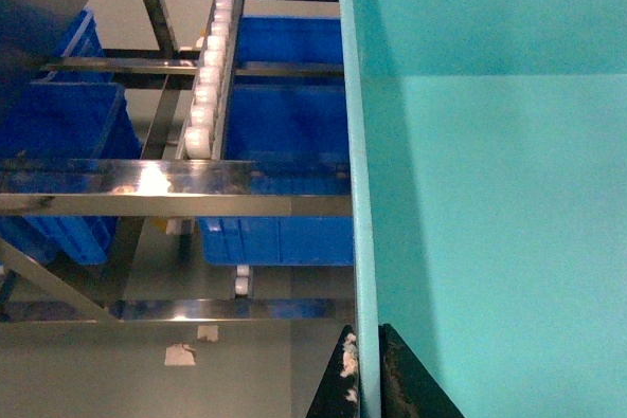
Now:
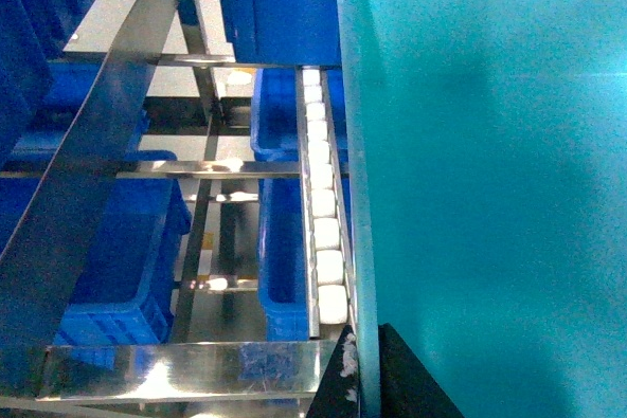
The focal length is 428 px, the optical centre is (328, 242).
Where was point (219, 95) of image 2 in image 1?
[180, 47]
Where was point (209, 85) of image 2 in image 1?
[165, 38]
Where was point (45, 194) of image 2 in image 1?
out of view
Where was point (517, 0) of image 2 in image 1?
out of view
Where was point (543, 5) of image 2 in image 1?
out of view
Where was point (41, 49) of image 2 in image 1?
out of view
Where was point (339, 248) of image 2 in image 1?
[219, 109]
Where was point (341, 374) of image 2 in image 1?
on the gripper
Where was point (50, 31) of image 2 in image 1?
out of view
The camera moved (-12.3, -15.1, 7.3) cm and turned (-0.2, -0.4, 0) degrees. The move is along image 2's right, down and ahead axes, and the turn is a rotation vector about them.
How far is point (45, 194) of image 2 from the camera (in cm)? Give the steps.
Match in image 1: out of view, so can't triangulate
Depth: about 32.4 cm
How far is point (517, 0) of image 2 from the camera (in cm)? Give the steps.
Match in image 1: out of view, so can't triangulate
Depth: about 18.8 cm
